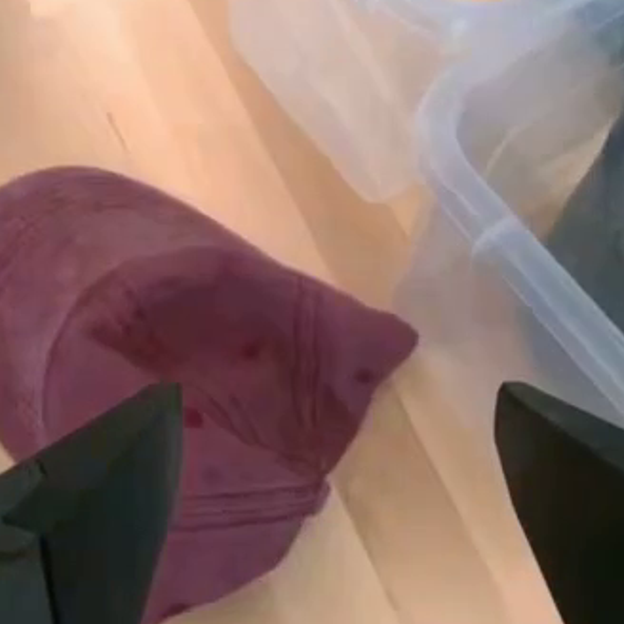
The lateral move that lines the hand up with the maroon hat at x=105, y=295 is nine centimetres left.
